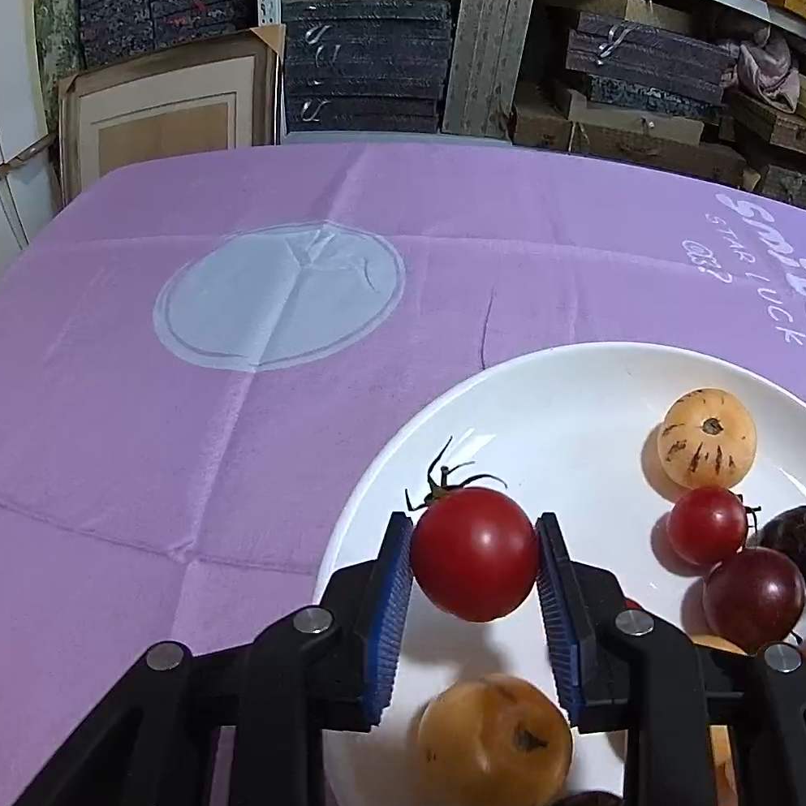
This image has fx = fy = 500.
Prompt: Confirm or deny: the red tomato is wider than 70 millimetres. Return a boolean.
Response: False

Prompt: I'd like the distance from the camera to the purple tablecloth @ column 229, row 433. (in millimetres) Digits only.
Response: 216

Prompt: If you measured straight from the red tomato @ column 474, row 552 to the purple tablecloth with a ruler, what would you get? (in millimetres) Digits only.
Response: 165

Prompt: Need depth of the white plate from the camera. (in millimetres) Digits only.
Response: 210

